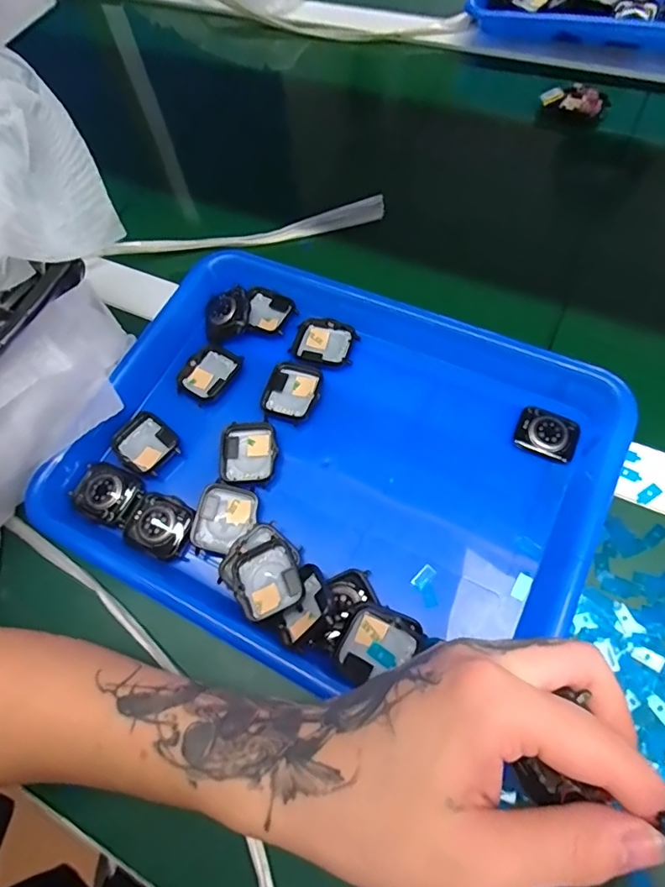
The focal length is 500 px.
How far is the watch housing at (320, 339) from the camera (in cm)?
37.4
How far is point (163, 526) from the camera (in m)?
0.324
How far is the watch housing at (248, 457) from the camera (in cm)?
34.2
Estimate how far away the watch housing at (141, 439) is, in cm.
35.5
